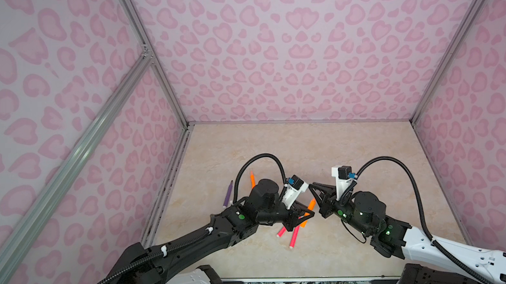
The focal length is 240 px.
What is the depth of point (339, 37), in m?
0.939
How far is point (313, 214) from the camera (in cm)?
74.1
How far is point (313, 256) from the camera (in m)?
0.826
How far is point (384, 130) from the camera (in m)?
1.206
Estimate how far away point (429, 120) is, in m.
1.160
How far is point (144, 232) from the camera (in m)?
0.927
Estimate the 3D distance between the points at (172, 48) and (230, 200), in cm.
64.8
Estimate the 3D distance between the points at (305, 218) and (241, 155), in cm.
48.6
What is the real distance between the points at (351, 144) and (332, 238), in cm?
45.7
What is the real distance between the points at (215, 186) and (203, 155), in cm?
19.3
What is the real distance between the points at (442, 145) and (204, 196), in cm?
104.9
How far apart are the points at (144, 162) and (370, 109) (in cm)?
104.8
